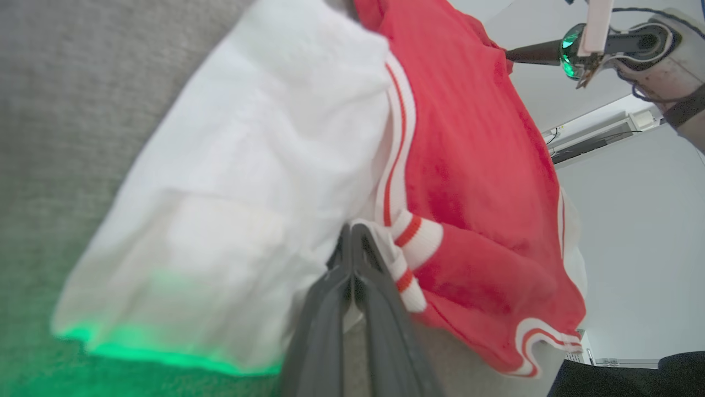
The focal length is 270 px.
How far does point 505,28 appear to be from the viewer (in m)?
0.653

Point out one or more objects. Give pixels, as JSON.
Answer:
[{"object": "garment", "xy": [474, 166]}, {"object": "white sleeve", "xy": [237, 193]}]
